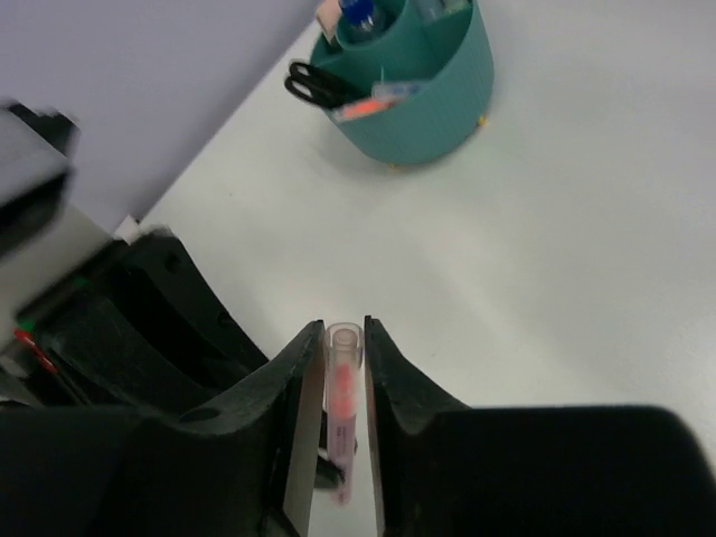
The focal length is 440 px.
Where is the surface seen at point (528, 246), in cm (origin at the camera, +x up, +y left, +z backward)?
(1.9, -12.9, -33.8)

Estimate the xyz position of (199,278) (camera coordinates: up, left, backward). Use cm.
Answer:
(-0.3, 6.8, -18.7)

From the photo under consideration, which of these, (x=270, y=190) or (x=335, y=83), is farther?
(x=270, y=190)

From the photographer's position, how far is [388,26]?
1.120 ft

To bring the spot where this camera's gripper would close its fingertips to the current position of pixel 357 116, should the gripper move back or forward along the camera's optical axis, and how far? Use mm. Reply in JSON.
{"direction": "forward", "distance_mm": 171}

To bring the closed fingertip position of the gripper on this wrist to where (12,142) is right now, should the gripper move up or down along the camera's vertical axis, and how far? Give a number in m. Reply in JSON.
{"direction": "up", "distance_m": 0.056}

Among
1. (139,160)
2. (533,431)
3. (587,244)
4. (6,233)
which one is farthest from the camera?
(139,160)

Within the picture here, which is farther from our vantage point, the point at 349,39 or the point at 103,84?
the point at 103,84

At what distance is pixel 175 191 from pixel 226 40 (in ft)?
0.67

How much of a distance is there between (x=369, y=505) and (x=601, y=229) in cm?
26.5

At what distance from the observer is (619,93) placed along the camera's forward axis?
343 mm

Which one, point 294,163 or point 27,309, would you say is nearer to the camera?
point 27,309

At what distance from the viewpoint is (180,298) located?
17.6cm

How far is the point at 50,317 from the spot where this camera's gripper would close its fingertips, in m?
0.10

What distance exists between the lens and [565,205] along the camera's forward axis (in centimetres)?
33.5

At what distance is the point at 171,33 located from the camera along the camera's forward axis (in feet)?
1.66

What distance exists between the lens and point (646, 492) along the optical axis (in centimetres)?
3.0

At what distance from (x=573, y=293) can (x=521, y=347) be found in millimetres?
52

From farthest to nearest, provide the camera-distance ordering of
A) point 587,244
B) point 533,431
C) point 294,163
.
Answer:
point 294,163
point 587,244
point 533,431

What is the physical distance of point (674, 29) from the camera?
0.34m

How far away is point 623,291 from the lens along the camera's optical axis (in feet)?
0.97

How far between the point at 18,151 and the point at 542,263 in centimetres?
31.1

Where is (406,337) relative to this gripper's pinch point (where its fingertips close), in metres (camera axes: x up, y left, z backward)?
(-0.034, -0.043, -0.212)

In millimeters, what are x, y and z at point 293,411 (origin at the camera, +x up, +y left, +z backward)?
(-25, 12, -78)

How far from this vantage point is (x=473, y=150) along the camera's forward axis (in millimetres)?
388

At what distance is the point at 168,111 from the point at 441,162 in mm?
371
